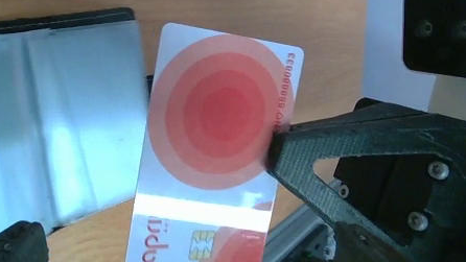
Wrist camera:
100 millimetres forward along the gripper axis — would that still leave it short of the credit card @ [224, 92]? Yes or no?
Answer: No.
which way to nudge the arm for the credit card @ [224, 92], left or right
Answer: right
